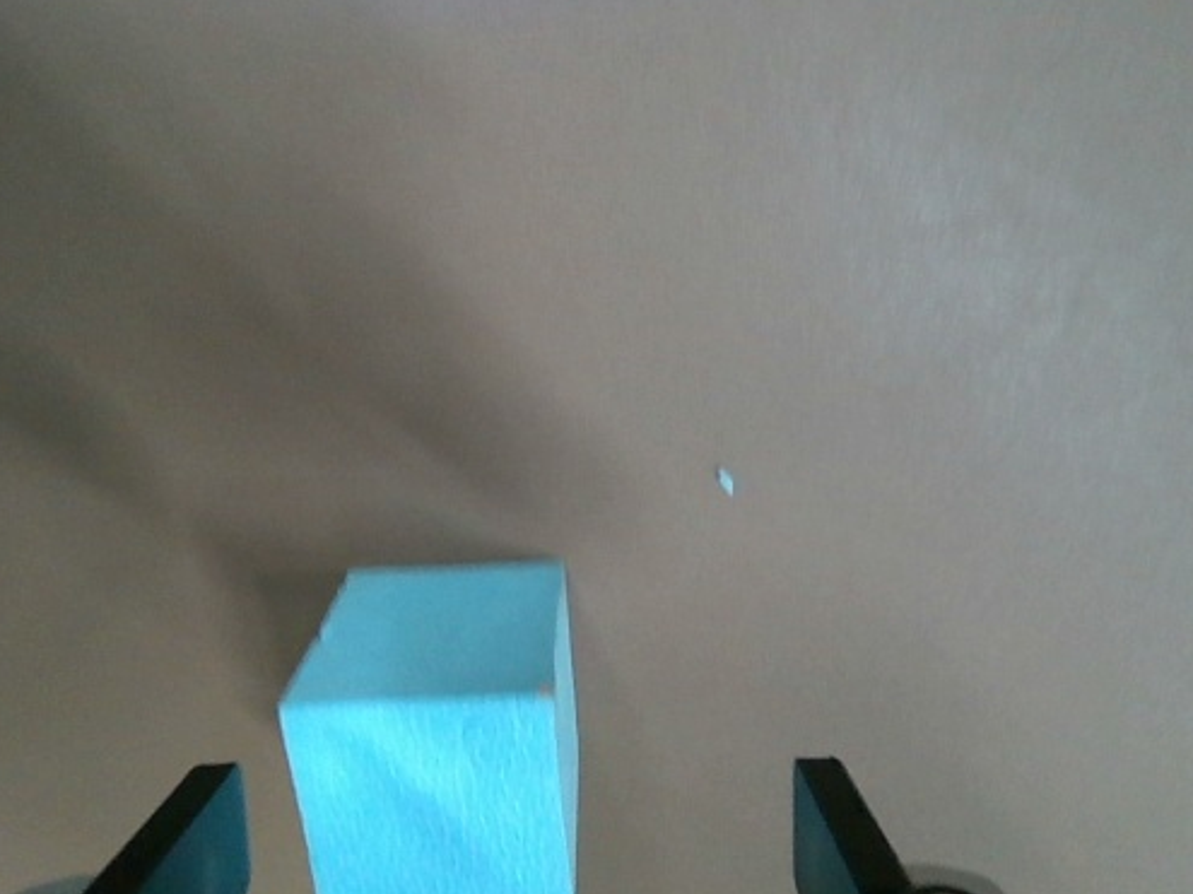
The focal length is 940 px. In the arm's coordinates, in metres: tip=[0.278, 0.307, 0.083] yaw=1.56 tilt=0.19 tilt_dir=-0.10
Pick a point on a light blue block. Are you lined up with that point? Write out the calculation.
Light blue block: pixel (425, 709)
Going straight down, the gripper lands at: (532, 678)
Offset right in the image ≈ -0.021 m
Offset up in the image ≈ -0.002 m
Image right, in the arm's axes = (cos(yaw), sin(yaw)) = (cos(1.56), sin(1.56)) = (0.011, 1.000)
Image up, in the arm's axes = (-sin(yaw), cos(yaw)) = (-1.000, 0.011)
Move = offset right * image right + offset up * image up = -0.021 * (0.011, 1.000) + (-0.002) * (-1.000, 0.011) = (0.002, -0.021) m
Goal = tip + move = (0.278, 0.307) + (0.002, -0.021) = (0.280, 0.286) m
Distance to move = sqrt(0.002^2 + (-0.021)^2) = 0.021 m
Lined up (within 0.02 m)? 0.021 >= 0.02, so no
